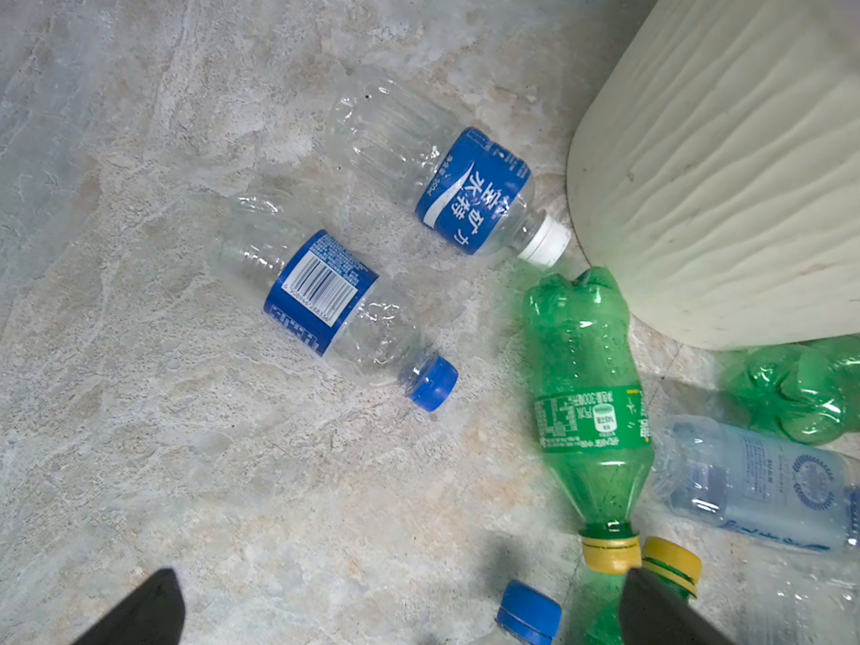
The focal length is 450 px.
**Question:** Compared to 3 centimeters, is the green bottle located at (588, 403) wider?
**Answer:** yes

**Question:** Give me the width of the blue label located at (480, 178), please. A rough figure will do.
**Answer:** 5 centimeters

